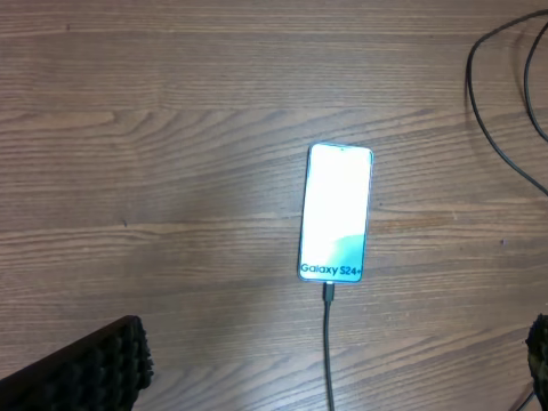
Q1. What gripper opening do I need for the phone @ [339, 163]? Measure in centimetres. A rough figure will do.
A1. 8 centimetres.

